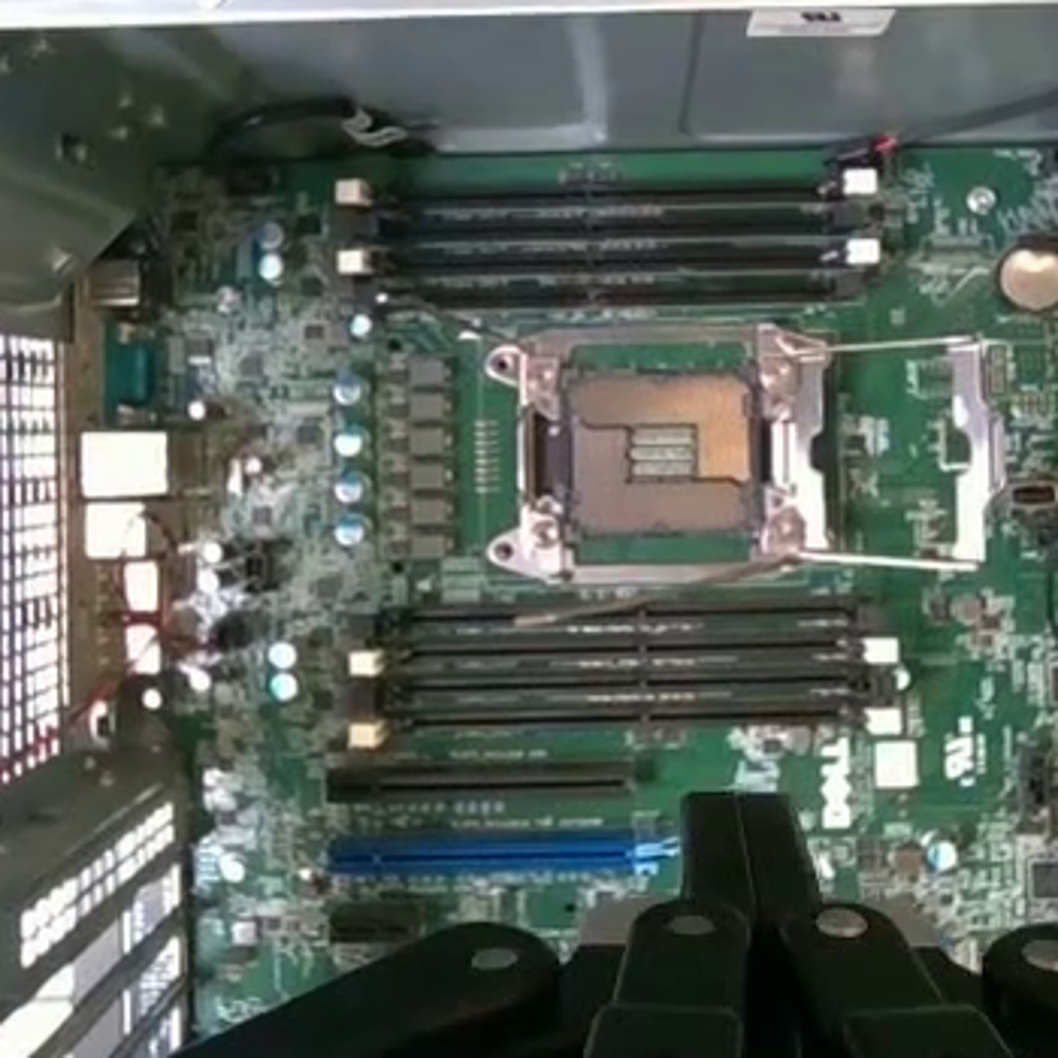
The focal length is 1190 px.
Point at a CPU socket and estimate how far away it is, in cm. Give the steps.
Location: (666, 470)
Edges: (519, 456), (812, 451)
Apparent size = √((812 - 519)² + (456 - 451)²) = 293 px
Physical size ≈ 8.7 cm
Distance = focal length · physical size / apparent size = 1190 · 8.7 / 293 = 35.3 cm
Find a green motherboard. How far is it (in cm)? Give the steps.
Location: (479, 415)
Edges: (192, 601), (1044, 526)
Apparent size = √((1044 - 192)² + (601 - 526)²) = 855 px
Physical size ≈ 25.6 cm
Distance = focal length · physical size / apparent size = 1190 · 25.6 / 855 = 35.6 cm
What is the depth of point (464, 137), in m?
0.354
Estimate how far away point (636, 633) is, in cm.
35.4
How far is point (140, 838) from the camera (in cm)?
32.1
